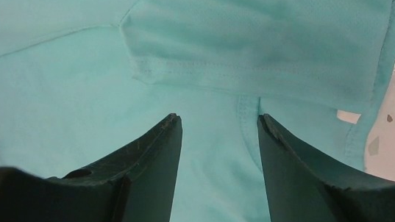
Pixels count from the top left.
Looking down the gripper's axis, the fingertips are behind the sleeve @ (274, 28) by 5.8 cm.
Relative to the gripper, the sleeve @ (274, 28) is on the right.
